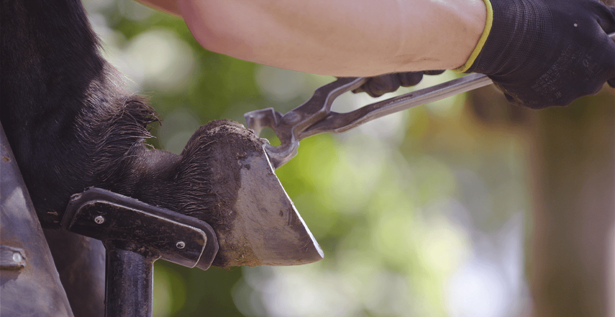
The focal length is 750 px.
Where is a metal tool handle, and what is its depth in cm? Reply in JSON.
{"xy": [396, 105], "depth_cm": 74.6}
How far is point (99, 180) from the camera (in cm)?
59.8
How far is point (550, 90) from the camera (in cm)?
72.0
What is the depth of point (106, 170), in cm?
59.9
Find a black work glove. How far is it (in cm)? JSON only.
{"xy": [392, 82], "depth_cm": 78.1}
